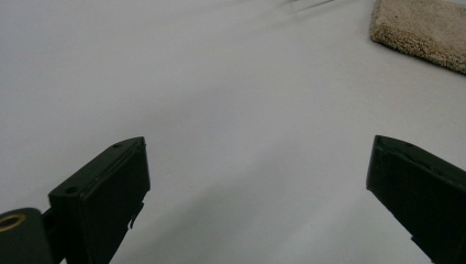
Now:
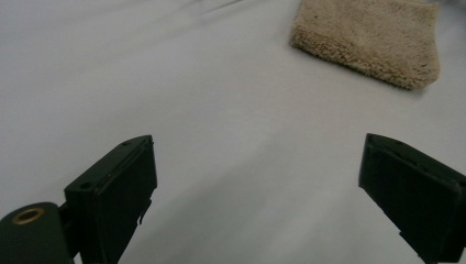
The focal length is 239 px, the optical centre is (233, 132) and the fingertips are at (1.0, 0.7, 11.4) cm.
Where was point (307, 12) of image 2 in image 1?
[388, 13]
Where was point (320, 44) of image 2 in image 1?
[402, 38]
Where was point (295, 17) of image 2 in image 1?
[376, 16]
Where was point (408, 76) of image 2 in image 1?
out of view
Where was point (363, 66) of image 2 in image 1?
[440, 58]
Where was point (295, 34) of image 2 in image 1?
[379, 30]
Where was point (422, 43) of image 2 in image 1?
out of view
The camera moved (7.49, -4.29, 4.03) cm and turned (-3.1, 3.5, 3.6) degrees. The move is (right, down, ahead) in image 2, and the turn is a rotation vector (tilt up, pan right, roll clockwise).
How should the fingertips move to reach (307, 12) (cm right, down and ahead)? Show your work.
In image 1: (388, 13)
Lens distortion: small
Corrected for the turn = (388, 13) rotated by (3.1, -3.5, -3.6) degrees = (364, -8)
Shift in x = 364 − 307 = 57 px
Pixels from centre = 364 − 233 = 131 px
Depth = (focal length × move right − pixels from centre × move ahead) ÷ shift = (239 × 7.49 − 131 × 4.03) ÷ 57 = (1790.11 − 527.93) ÷ 57 = 1262.18 ÷ 57 = 22.1 cm
Right of the camera = (x − centre x) × depth ÷ focal length = (307 − 233) × 22.1 ÷ 239 = 6.8 cm
Down from the camera = (y − centre y) × depth ÷ focal length = (12 − 132) × 22.1 ÷ 239 = -11.1 cm
From the fingertips = (right, down, depth) − fingertips = (6.8, -11.1, 22.1) − (1.0, 0.7, 11.4) = (5.8, -11.8, 10.7) cm
If I closed now, would that point be between the fingertips? no
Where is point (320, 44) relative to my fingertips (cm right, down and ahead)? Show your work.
In image 1: (402, 38)
Lens distortion: small
Corrected for the turn = (402, 38) rotated by (3.1, -3.5, -3.6) degrees = (378, 17)
Shift in x = 378 − 320 = 58 px
Pixels from centre = 378 − 233 = 145 px
Depth = (focal length × move right − pixels from centre × move ahead) ÷ shift = (239 × 7.49 − 145 × 4.03) ÷ 58 = (1790.11 − 584.35) ÷ 58 = 1205.76 ÷ 58 = 20.8 cm
Right of the camera = (x − centre x) × depth ÷ focal length = (320 − 233) × 20.8 ÷ 239 = 7.6 cm
Down from the camera = (y − centre y) × depth ÷ focal length = (44 − 132) × 20.8 ÷ 239 = -7.7 cm
From the fingertips = (right, down, depth) − fingertips = (7.6, -7.7, 20.8) − (1.0, 0.7, 11.4) = (6.6, -8.4, 9.4) cm
If I closed now, would that point be between the fingertips? no
